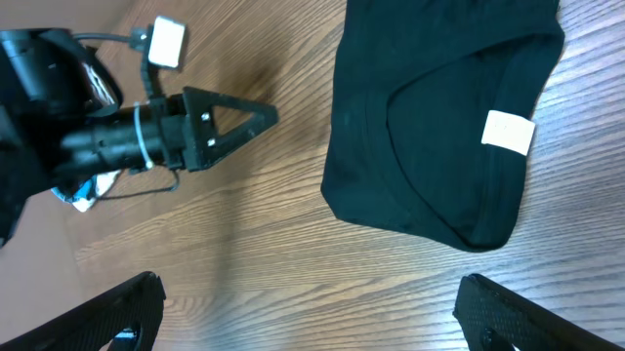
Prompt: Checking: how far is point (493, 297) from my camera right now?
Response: Approx. 78 mm

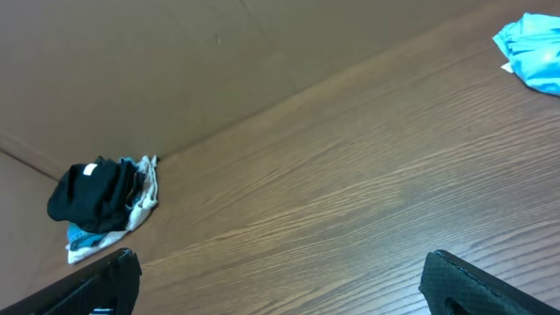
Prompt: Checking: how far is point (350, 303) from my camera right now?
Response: Approx. 436 mm

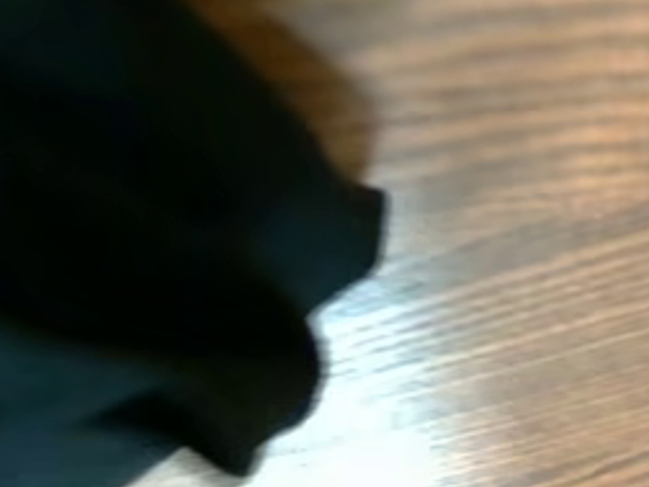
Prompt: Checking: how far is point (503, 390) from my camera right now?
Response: Approx. 244 mm

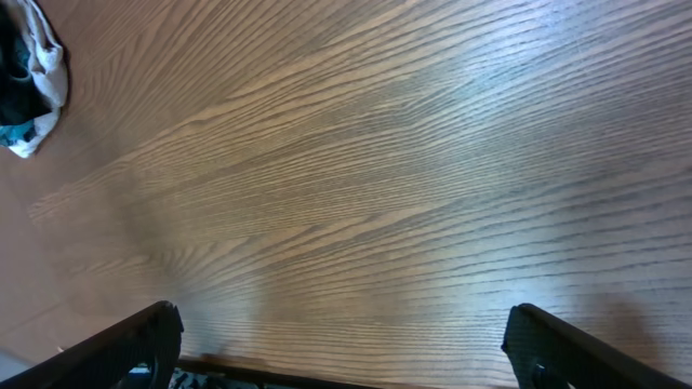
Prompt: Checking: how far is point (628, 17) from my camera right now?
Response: Approx. 208 mm

